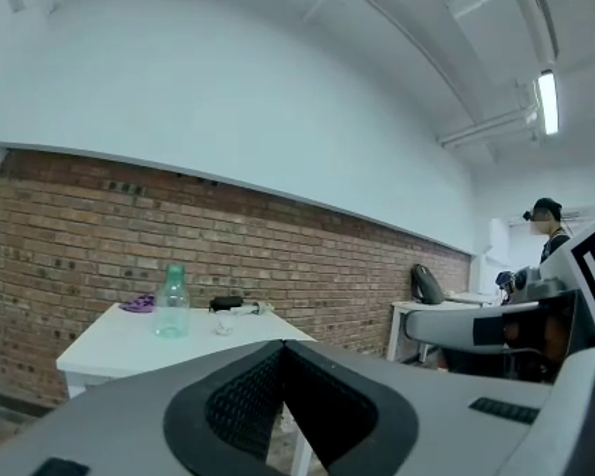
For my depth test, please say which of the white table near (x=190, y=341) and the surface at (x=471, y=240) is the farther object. surface at (x=471, y=240)
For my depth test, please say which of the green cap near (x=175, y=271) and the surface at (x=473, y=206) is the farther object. surface at (x=473, y=206)
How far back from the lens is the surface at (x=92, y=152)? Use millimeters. 646
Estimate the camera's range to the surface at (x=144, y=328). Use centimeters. 59.4
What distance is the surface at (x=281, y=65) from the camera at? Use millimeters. 1184
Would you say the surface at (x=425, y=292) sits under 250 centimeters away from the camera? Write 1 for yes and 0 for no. 1
